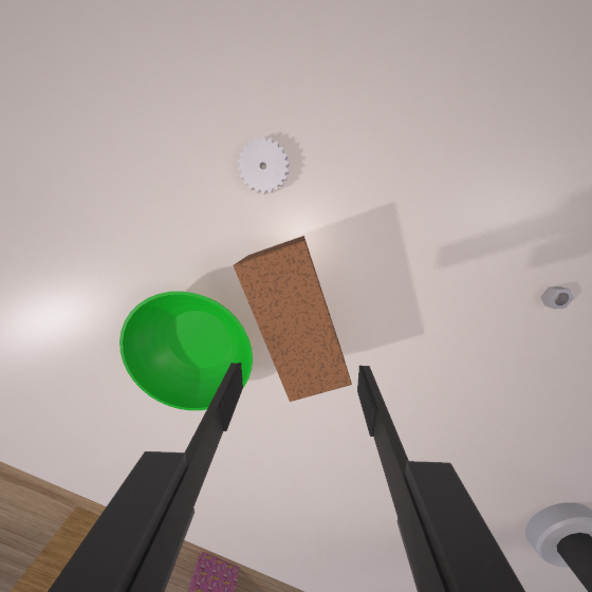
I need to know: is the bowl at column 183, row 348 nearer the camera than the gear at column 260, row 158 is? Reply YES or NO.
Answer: NO.
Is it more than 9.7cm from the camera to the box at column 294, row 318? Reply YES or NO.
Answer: YES.
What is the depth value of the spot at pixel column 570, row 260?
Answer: Approximately 24.6cm.
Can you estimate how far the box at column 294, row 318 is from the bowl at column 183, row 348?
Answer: Approximately 14.4cm.
